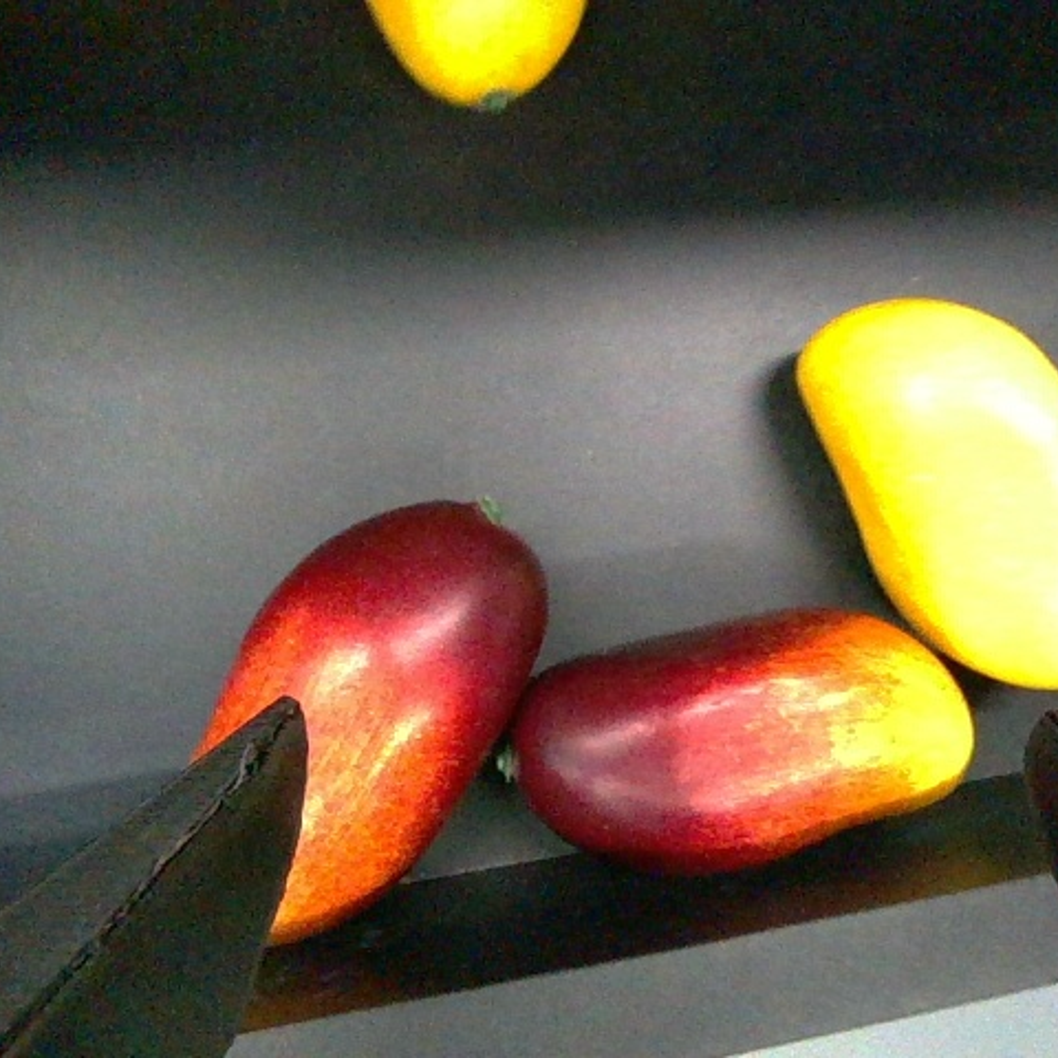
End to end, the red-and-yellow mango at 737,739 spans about 11.3 cm.
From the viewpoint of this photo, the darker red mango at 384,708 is 19.0 cm away.
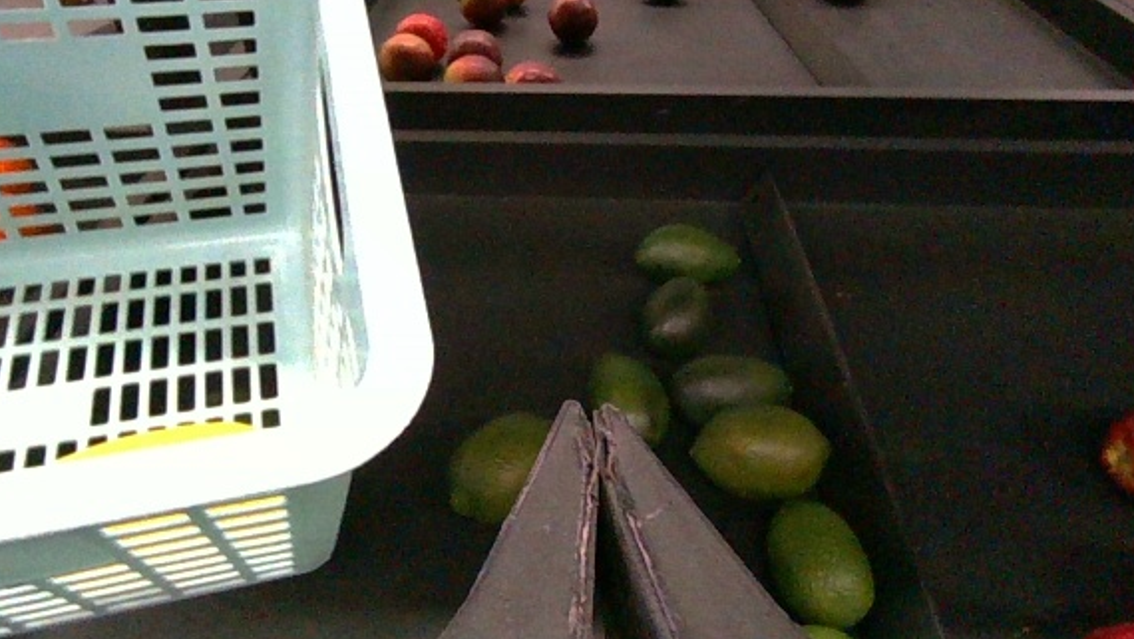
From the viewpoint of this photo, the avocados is 53.0 cm away.
